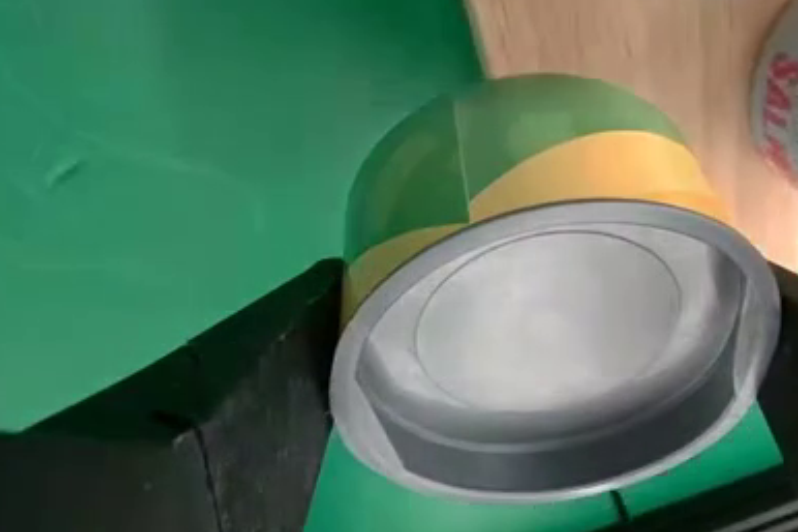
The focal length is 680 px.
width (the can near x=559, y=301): 54 millimetres
